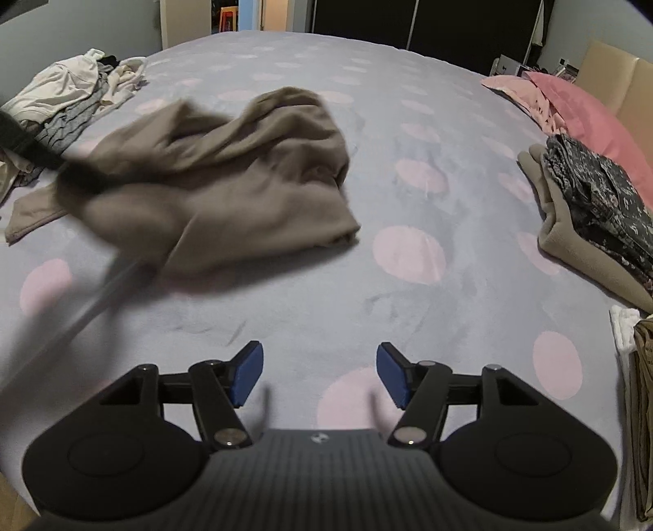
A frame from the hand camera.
How far off is point (95,302) from whoever took this picture?
a. 0.290 m
b. 0.199 m
-> b
Of point (487,336) and point (579,238), which one is farther from the camera?
a. point (487,336)
b. point (579,238)
-> b
please estimate depth for point (215,410)
a. 0.066 m
b. 0.034 m
c. 0.017 m
-> a
the camera and point (275,124) less than 0.3 m apart?
a. Yes
b. No
-> a
